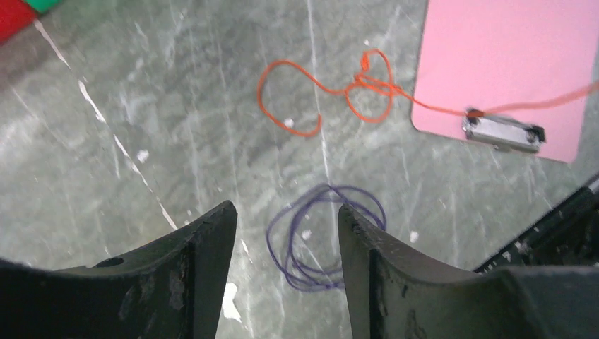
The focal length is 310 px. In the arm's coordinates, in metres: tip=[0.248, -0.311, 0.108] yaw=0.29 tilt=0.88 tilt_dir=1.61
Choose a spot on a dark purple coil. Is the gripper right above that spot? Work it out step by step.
Dark purple coil: pixel (321, 236)
Going straight down, the gripper lands at: (256, 187)
Offset right in the image ≈ 0.057 m
Offset up in the image ≈ -0.044 m
Image right, in the arm's axes = (cos(yaw), sin(yaw)) = (cos(0.29), sin(0.29)) = (0.958, 0.286)
Image up, in the arm's axes = (-sin(yaw), cos(yaw)) = (-0.286, 0.958)
Move = offset right × image right + offset up × image up = 0.057 × (0.958, 0.286) + (-0.044) × (-0.286, 0.958) = (0.067, -0.026) m
Target = tip + move = (0.248, -0.311) + (0.067, -0.026) = (0.315, -0.337) m
Distance to move = √(0.067² + (-0.026)²) = 0.072 m
Lined up (within 0.02 m)? 0.072 ≥ 0.02, so no
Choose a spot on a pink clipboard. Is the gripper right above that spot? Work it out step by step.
Pink clipboard: pixel (508, 56)
Going straight down, the gripper lands at: (256, 187)
Offset right in the image ≈ 0.248 m
Offset up in the image ≈ 0.126 m
Image right, in the arm's axes = (cos(yaw), sin(yaw)) = (cos(0.29), sin(0.29)) = (0.958, 0.286)
Image up, in the arm's axes = (-sin(yaw), cos(yaw)) = (-0.286, 0.958)
Move = offset right × image right + offset up × image up = 0.248 × (0.958, 0.286) + 0.126 × (-0.286, 0.958) = (0.202, 0.192) m
Target = tip + move = (0.248, -0.311) + (0.202, 0.192) = (0.450, -0.119) m
Distance to move = √(0.202² + 0.192²) = 0.279 m
Lined up (within 0.02 m)? 0.279 ≥ 0.02, so no
